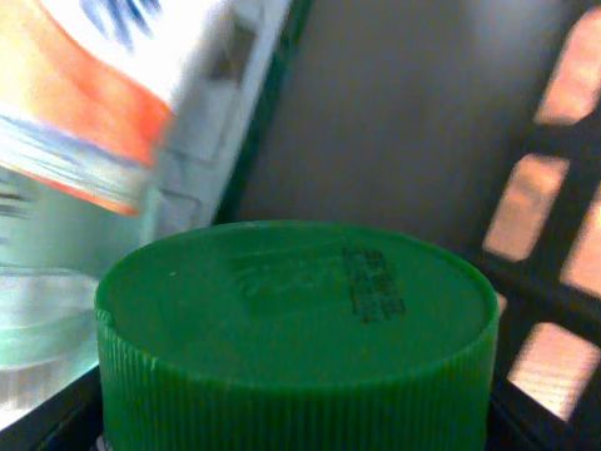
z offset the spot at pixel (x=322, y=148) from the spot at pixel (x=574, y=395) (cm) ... 2
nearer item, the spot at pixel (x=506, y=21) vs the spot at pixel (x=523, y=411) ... spot at pixel (x=523, y=411)
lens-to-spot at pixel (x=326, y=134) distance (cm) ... 11
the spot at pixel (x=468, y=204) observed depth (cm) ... 12
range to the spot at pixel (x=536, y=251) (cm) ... 10
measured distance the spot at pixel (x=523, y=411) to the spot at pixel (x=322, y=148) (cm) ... 7
